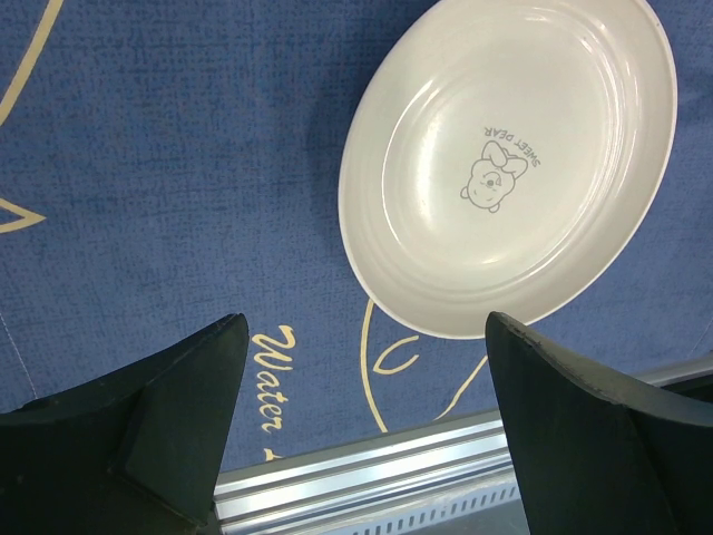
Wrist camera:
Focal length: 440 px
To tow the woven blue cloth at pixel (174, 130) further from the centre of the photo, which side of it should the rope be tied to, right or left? Left
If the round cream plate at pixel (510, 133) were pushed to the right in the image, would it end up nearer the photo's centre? No
